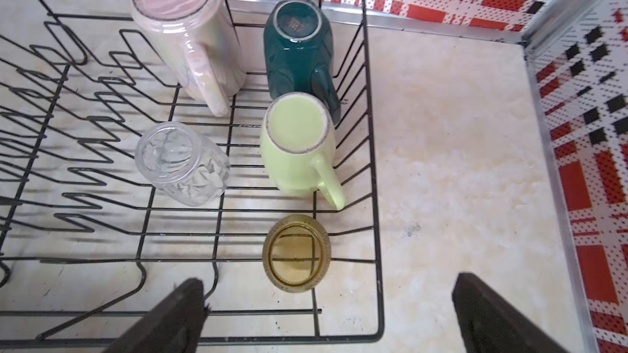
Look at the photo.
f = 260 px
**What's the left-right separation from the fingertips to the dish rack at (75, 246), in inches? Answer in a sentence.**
Compared with the fingertips, the dish rack at (75, 246) sits off to the side by 11.4in to the left.

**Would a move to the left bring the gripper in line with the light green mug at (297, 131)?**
Yes

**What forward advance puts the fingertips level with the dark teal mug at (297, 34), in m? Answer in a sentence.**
Ignoring sideways offset, the dark teal mug at (297, 34) is ahead of the fingertips along the gripper's axis by 0.207m.

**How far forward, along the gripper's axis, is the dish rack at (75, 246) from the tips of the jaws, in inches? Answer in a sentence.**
The gripper's remaining advance to be level with the dish rack at (75, 246) is 6.4in.

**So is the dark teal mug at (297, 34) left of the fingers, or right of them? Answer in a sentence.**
With respect to the fingers, the dark teal mug at (297, 34) is located on the left.

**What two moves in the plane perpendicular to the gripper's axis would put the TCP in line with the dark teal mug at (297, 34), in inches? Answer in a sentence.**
The in-plane displacement from the gripper axis to the dark teal mug at (297, 34) amounts to 1.1in to the left and 2.7in up.

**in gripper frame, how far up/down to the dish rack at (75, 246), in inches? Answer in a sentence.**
The up/down move of the end effector in its own frame that lines it up with the dish rack at (75, 246) is 5.5in down.

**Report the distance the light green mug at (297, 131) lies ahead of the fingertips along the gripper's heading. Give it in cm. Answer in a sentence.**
In the gripper's forward direction, the gap from the tips to the light green mug at (297, 131) measures 14.9cm.

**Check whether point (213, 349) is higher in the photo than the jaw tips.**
No.

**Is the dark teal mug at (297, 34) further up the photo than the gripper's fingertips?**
Yes.

